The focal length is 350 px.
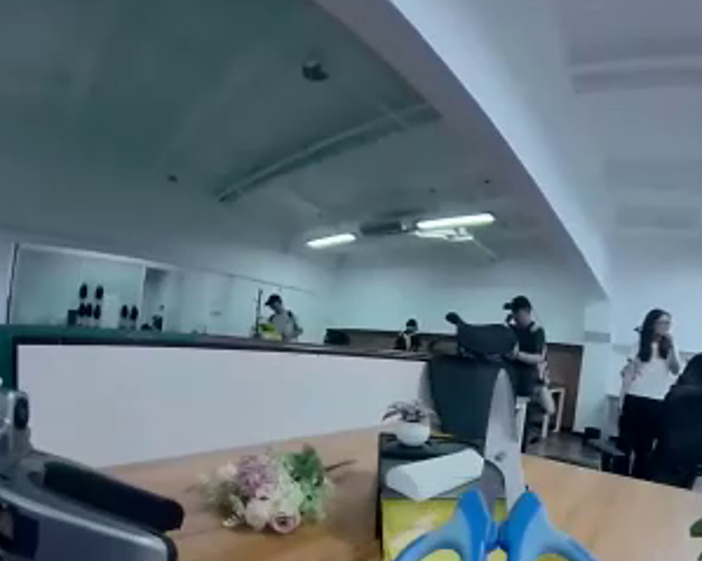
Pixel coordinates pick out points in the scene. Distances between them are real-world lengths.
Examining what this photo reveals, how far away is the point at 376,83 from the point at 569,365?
163.92 inches

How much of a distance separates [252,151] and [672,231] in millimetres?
5643

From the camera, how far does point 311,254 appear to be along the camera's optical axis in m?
6.98

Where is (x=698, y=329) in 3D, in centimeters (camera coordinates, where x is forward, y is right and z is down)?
(301.0, 415.3, 29.8)

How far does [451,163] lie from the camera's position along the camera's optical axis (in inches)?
170.93

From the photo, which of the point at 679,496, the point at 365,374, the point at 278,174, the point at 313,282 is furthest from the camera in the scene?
the point at 313,282

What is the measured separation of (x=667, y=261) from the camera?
139.76 inches

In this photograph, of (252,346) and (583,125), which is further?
(583,125)

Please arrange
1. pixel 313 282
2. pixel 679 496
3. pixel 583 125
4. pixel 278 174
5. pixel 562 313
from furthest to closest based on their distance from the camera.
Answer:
pixel 313 282 → pixel 278 174 → pixel 562 313 → pixel 583 125 → pixel 679 496

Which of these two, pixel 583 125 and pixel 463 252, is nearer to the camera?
pixel 583 125

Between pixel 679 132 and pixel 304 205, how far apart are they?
5381 millimetres

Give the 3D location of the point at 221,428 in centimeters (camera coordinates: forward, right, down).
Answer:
(72.2, -28.0, 28.2)

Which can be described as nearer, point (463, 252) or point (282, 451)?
point (282, 451)

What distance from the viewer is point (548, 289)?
4.74m

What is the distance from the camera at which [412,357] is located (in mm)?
1160

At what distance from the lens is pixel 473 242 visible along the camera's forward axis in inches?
213.50

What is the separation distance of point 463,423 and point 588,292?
4.00 metres

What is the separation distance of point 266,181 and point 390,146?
221.3cm

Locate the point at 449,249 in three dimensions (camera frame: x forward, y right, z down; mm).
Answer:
(5916, 1572, -547)

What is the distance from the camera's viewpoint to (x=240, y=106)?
4.15 meters

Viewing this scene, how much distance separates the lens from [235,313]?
6.36 meters

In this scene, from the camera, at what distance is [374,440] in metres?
0.84

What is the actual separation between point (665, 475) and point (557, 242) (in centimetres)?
240.6
